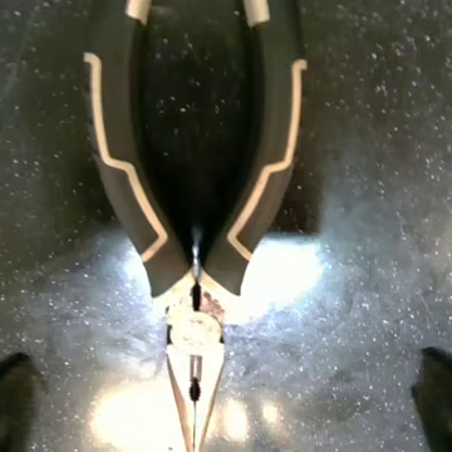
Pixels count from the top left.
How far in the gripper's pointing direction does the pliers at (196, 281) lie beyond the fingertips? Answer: 0.032 metres from the fingertips.
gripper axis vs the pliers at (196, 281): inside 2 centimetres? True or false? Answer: true
